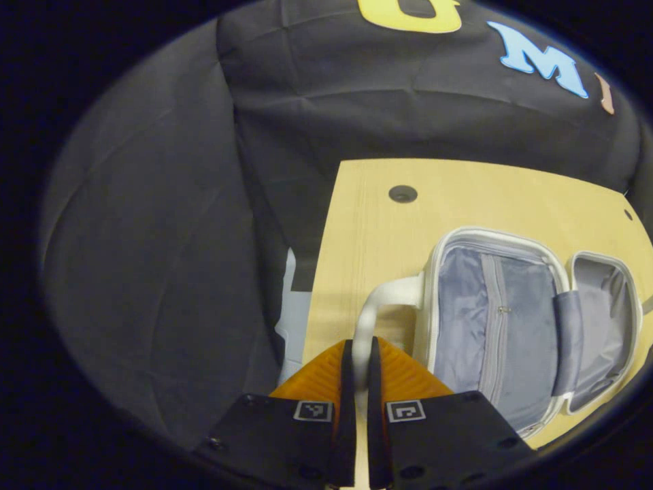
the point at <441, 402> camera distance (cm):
5.4
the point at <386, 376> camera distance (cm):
9.1
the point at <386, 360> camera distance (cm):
10.9
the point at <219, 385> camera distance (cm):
52.7
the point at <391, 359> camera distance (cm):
10.8
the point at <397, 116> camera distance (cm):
60.2
